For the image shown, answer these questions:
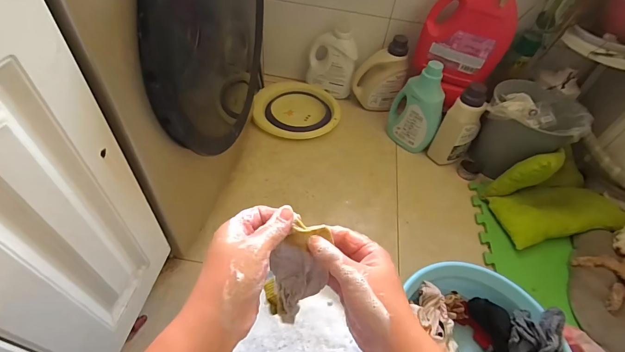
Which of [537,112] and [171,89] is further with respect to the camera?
[537,112]

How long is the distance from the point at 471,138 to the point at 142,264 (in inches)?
38.19

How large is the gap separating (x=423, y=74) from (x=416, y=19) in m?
0.37

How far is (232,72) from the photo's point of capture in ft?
2.81

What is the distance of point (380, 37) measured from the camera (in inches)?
45.40

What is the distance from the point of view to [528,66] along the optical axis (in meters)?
1.08

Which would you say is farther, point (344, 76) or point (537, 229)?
point (344, 76)

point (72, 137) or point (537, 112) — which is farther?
point (537, 112)

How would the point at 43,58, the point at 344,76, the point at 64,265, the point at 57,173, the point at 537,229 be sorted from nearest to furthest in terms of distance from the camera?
the point at 43,58, the point at 57,173, the point at 64,265, the point at 537,229, the point at 344,76

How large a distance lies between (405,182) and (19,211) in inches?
35.94

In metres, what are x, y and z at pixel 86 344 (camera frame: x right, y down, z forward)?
(-0.316, 0.236, 0.452)

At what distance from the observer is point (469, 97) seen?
3.089ft

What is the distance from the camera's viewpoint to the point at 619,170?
94.3 centimetres

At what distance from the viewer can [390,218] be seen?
3.027 feet

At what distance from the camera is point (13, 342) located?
1.107 ft

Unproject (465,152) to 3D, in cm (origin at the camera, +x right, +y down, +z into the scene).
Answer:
(52.3, -8.1, 110.0)

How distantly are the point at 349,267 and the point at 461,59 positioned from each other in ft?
3.03

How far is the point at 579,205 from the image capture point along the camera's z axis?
96.8 centimetres

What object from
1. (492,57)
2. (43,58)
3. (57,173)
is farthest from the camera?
(492,57)

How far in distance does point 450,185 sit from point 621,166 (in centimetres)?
49.2

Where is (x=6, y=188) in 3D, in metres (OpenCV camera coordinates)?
(-0.297, 0.012, 0.314)

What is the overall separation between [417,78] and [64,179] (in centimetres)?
91.1

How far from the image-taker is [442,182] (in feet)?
3.40
